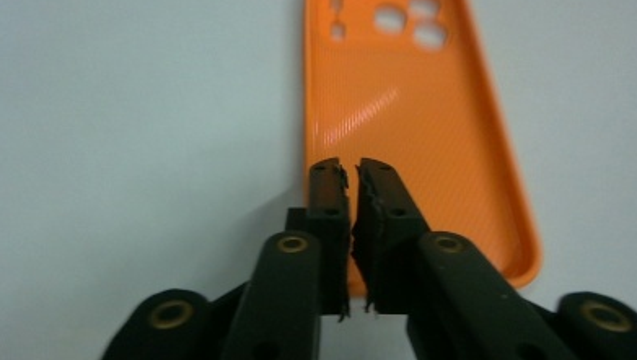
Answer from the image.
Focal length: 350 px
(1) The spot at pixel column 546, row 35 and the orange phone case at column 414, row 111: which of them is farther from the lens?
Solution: spot at pixel column 546, row 35
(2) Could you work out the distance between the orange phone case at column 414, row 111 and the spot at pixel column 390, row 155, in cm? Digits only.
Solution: 2.4
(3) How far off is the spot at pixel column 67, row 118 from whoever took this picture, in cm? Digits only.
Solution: 13.2
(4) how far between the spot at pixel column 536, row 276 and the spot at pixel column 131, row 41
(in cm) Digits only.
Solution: 18.4
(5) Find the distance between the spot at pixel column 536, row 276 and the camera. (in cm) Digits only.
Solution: 11.7
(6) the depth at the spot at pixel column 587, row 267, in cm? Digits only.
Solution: 12.0
